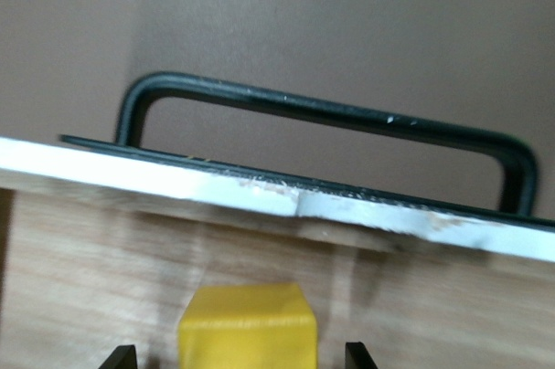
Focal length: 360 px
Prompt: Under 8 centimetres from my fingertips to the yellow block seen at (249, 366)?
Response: yes

